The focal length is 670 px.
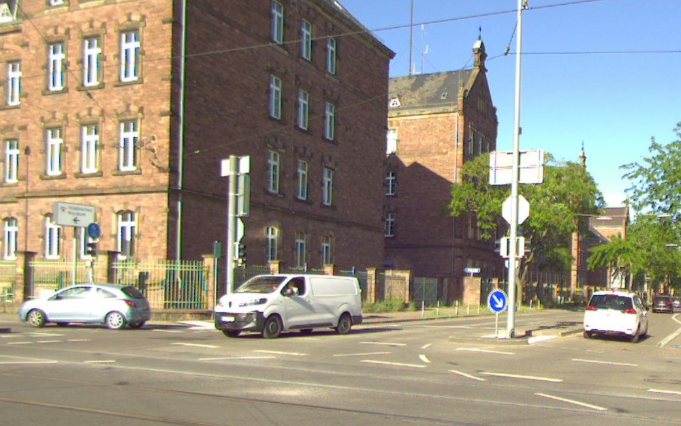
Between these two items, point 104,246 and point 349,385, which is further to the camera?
point 104,246

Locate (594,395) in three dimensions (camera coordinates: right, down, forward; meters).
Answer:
(3.62, 2.48, 8.99)

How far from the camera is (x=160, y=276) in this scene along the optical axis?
30.1 meters

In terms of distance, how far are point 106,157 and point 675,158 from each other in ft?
134

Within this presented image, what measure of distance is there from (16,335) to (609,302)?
56.0 feet

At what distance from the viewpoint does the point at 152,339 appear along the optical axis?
61.9ft

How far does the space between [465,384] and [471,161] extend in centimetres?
4930

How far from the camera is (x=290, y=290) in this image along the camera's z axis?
20453 millimetres

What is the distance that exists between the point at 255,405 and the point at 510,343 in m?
11.2

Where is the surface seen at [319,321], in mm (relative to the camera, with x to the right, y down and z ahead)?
(-624, 3303, 21411)

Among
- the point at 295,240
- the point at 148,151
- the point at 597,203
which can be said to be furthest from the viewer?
the point at 597,203

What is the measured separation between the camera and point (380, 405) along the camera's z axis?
8339 millimetres

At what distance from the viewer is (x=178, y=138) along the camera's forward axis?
31.2 m

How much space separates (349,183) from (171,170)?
15068mm

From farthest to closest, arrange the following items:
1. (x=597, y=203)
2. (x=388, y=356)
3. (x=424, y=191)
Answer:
(x=424, y=191), (x=597, y=203), (x=388, y=356)

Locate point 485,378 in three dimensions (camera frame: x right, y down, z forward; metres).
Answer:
(2.41, 2.64, 10.78)

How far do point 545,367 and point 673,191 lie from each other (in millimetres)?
43900

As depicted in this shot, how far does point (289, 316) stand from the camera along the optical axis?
801 inches

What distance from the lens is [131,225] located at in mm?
32723

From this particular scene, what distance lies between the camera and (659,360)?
569 inches

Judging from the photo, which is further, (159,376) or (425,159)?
(425,159)

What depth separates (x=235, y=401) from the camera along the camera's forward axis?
28.1 ft

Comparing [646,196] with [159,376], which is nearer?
[159,376]
